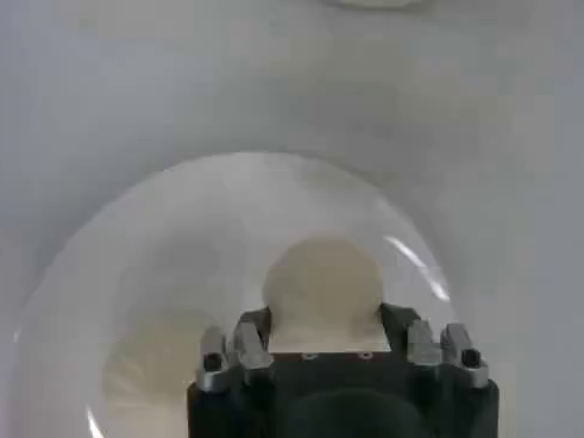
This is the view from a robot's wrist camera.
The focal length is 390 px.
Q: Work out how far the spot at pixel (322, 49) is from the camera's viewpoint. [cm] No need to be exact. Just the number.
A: 31
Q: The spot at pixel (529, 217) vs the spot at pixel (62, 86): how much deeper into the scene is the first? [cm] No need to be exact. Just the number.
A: 7
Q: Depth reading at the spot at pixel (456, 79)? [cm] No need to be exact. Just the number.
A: 33
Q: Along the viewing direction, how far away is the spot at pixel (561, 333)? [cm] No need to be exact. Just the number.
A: 34
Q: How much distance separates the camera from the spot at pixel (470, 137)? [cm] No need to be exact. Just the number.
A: 33
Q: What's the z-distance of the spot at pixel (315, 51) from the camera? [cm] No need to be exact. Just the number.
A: 31
